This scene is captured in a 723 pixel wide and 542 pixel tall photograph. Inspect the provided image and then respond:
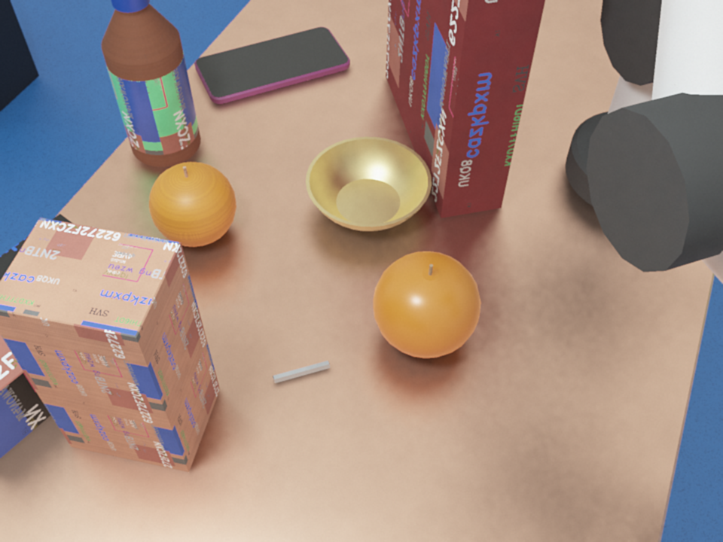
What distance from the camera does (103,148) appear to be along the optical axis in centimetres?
179.6

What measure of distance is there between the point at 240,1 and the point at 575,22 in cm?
145.5

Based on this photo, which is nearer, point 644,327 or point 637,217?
point 637,217

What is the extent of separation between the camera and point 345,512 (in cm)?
54.0

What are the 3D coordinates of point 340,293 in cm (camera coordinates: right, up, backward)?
(-1.8, -1.9, -65.4)

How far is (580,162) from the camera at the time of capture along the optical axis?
2.308 ft

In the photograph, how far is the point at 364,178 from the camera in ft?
2.394

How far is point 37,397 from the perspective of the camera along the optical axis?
560 millimetres

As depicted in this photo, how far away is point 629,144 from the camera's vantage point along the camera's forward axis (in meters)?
0.401

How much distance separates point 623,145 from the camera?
405 millimetres

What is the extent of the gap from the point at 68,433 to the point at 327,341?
19.9 centimetres

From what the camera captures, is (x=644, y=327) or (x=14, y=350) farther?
(x=644, y=327)

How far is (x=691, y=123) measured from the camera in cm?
37.8

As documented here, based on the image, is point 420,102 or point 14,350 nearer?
point 14,350

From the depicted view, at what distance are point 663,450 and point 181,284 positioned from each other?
356 mm

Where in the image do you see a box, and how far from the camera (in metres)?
[111, 341], 0.432 metres

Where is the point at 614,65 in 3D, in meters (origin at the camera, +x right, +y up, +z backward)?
(0.199, 0.162, -0.629)

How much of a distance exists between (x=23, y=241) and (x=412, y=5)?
367 millimetres
